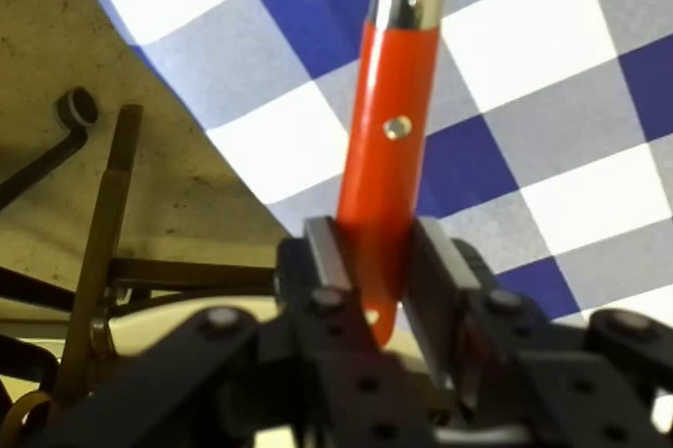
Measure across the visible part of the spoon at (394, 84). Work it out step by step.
Real size: about 1.4 cm
Edge pixels: (359, 80), (431, 90)
Size in the image = sqrt((431 - 359)^2 + (90 - 80)^2) = 73 px
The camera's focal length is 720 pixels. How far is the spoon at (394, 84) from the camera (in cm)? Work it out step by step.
Depth = focal length * real size / size in the image = 720 * 1.4 / 73 = 13.8 cm
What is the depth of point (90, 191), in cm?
141.5
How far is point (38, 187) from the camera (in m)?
1.410
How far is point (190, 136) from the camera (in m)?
1.300
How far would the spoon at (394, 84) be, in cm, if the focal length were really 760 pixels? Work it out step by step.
Depth = focal length * real size / size in the image = 760 * 1.4 / 73 = 14.6 cm
